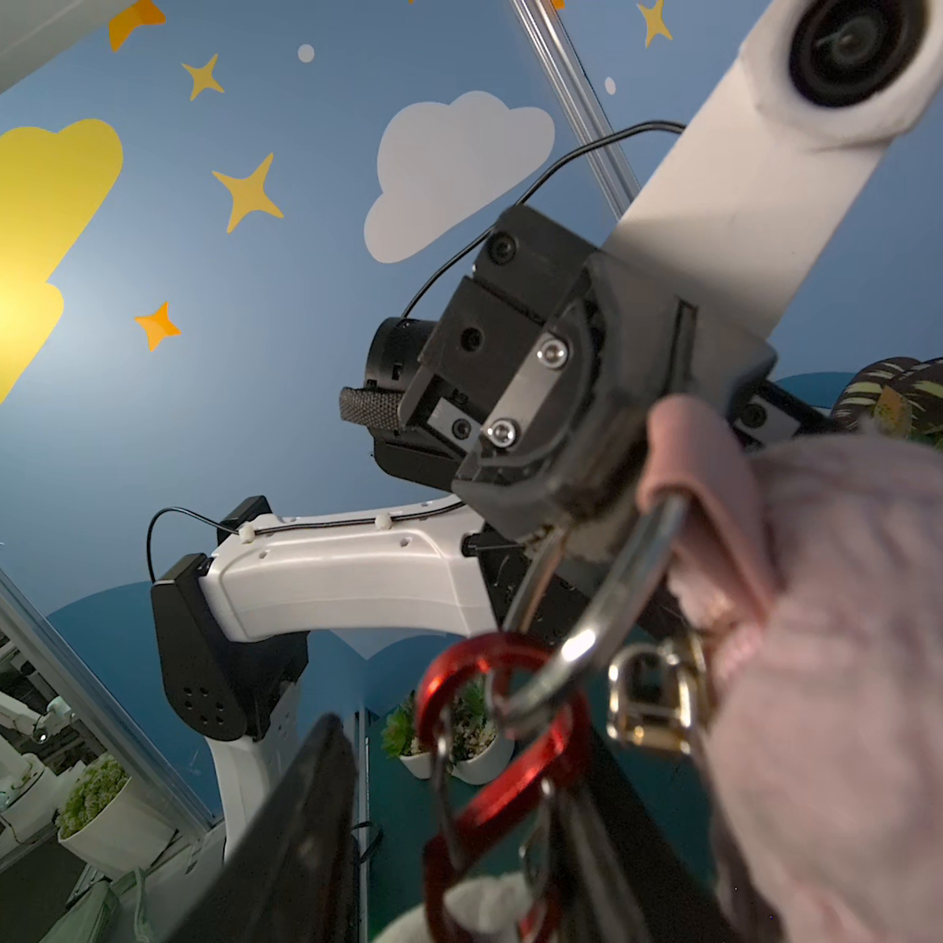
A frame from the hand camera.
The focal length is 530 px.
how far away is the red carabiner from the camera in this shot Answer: Approximately 6.8 cm
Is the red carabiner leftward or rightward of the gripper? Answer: Right
